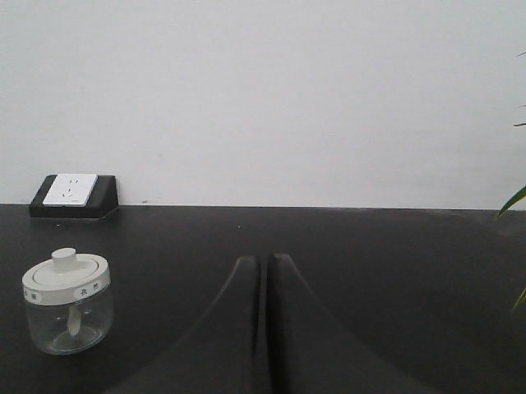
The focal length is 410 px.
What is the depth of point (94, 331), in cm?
41.3
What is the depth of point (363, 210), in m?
0.85
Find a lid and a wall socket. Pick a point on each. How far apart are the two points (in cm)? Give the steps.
Lid: pixel (68, 278), depth ≈ 40.0 cm
Wall socket: pixel (70, 190), depth ≈ 83.7 cm
Difference in the image plane ≈ 21.7 cm
Depth difference = 83.7 - 40.0 = 43.7 cm
Total distance = √(difference in the image plane² + depth difference²) = √(21.7² + 43.7²) = 48.8 cm
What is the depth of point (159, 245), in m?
0.68
